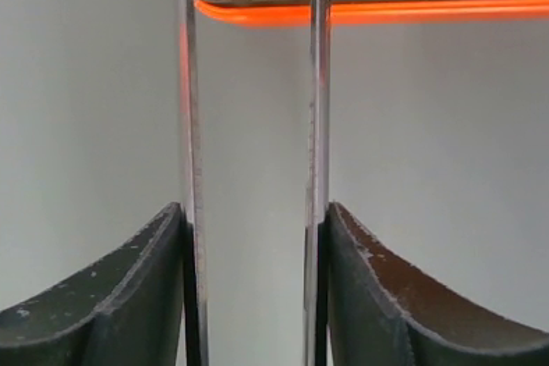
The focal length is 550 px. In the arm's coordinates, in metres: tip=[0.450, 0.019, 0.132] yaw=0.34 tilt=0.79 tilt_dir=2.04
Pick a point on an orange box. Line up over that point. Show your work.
Orange box: at (450, 9)
Where the gripper would land: (287, 162)
Gap right in the image ≈ 0.060 m
Gap up in the image ≈ 0.062 m
Image right, in the arm's axes = (cos(yaw), sin(yaw)) = (cos(0.34), sin(0.34)) = (0.943, 0.333)
Image up, in the arm's axes = (-sin(yaw), cos(yaw)) = (-0.333, 0.943)
Move = gap right × image right + gap up × image up = 0.060 × (0.943, 0.333) + 0.062 × (-0.333, 0.943) = (0.036, 0.078) m
New position = tip + move = (0.450, 0.019) + (0.036, 0.078) = (0.486, 0.097) m
Distance to move = √(0.036² + 0.078²) = 0.086 m
Lined up before the move (within 0.02 m)? 0.086 ≥ 0.02, so no
